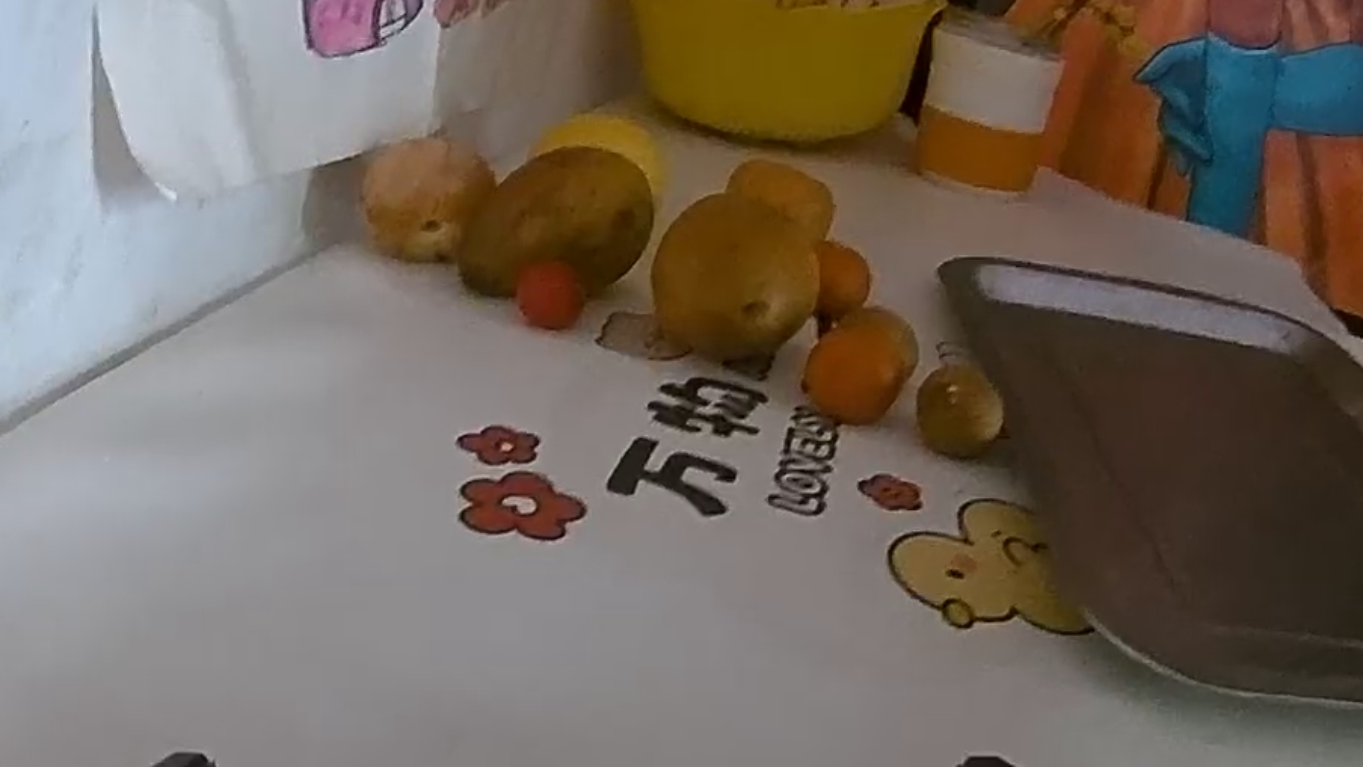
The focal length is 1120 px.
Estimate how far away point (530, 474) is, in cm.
29.0
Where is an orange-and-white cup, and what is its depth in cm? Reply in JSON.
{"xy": [990, 83], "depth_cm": 59.5}
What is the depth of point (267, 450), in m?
0.281
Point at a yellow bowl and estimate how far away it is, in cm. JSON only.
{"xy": [729, 62], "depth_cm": 60.3}
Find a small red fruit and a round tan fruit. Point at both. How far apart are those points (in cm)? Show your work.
Small red fruit: at (554, 293), depth ≈ 36.6 cm
Round tan fruit: at (420, 192), depth ≈ 38.8 cm
Gap in the image plane ≈ 6.4 cm
Depth gap = 38.8 - 36.6 = 2.2 cm
Total distance = √(gap in the image plane² + depth gap²) = √(6.4² + 2.2²) = 6.8 cm
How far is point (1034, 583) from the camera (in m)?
0.273
